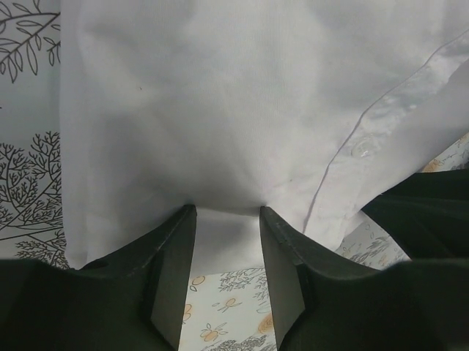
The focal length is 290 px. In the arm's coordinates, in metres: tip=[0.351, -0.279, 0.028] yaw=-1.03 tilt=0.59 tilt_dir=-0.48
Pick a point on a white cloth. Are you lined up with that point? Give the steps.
White cloth: at (229, 107)
Going straight down, the gripper lands at: (222, 208)
Error right in the picture ≈ 0.002 m
Error up in the picture ≈ 0.056 m
Picture right, in the arm's axes = (cos(yaw), sin(yaw)) = (cos(-1.03), sin(-1.03)) = (0.515, -0.857)
Picture up, in the arm's axes = (-sin(yaw), cos(yaw)) = (0.857, 0.515)
Move = error right × picture right + error up × picture up = 0.002 × (0.515, -0.857) + 0.056 × (0.857, 0.515) = (0.049, 0.027) m
Target = tip + move = (0.351, -0.279) + (0.049, 0.027) = (0.400, -0.252) m
Distance to move = √(0.049² + 0.027²) = 0.056 m
Lined up (within 0.02 m)? 0.056 ≥ 0.02, so no
